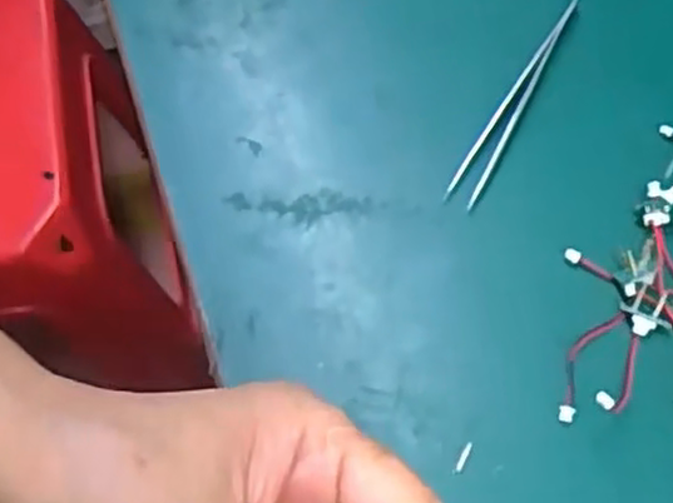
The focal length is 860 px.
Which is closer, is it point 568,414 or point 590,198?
point 568,414

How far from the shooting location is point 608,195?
320mm

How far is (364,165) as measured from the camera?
33.8 cm

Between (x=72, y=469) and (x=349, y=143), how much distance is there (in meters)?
0.175

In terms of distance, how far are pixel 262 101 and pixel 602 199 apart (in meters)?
0.141

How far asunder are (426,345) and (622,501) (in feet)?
0.251

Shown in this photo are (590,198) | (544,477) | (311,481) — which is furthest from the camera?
(590,198)

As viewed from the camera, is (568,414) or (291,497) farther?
(568,414)

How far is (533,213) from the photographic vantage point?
12.62 inches

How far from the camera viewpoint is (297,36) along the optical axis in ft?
1.244

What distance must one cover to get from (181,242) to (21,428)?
0.113 meters

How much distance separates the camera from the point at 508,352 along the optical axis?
11.84 inches

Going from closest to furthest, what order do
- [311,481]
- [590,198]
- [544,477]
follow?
[311,481]
[544,477]
[590,198]

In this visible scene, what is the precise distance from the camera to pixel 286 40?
37.8 centimetres

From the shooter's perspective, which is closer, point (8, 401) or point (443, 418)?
point (8, 401)

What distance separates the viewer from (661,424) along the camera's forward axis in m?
0.286

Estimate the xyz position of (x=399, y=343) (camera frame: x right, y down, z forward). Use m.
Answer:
(0.022, 0.031, 0.305)

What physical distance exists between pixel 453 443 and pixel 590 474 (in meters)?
0.043

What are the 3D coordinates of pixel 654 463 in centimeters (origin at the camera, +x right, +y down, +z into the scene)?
(9.9, 6.6, 28.1)

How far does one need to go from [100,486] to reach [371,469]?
6.9 centimetres

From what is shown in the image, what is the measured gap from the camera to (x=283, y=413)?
0.237m

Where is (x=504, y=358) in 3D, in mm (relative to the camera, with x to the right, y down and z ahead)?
(57, 36, 300)

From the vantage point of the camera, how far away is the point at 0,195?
680mm
